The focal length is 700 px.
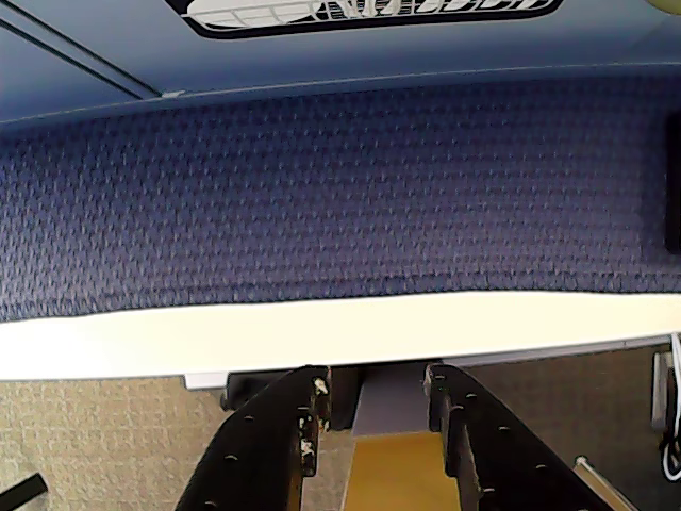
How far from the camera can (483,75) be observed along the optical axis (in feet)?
1.146

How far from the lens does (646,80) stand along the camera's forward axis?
348 millimetres

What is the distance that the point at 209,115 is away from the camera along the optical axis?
0.351m

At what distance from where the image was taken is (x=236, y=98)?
1.153ft

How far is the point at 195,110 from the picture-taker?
0.350m

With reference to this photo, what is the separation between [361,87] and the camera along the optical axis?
0.350 metres

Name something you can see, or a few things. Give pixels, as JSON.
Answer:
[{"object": "blue textured mat", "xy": [341, 191]}]

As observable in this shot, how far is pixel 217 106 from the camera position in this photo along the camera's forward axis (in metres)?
0.350
